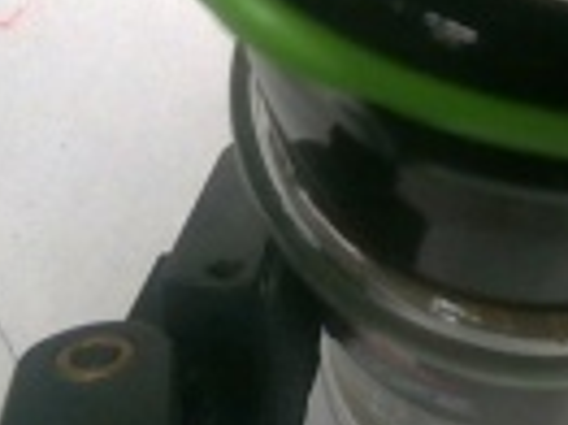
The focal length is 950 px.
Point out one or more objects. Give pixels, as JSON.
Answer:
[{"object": "glass jar", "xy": [509, 362]}]

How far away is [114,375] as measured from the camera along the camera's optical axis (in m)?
0.07

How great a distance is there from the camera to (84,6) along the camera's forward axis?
167 mm

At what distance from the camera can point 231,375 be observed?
2.98 inches

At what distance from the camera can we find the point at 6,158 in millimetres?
157

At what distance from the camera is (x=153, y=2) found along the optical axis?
0.17 meters

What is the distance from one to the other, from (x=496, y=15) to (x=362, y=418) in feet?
0.25

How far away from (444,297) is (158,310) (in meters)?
0.02

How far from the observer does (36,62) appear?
6.45 inches

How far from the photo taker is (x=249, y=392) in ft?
0.25

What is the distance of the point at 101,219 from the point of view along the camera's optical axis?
0.15m

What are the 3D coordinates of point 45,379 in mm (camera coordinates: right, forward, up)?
(-16, 69, -12)

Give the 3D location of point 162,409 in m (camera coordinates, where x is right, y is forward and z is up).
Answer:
(-0.008, 0.065, -0.013)
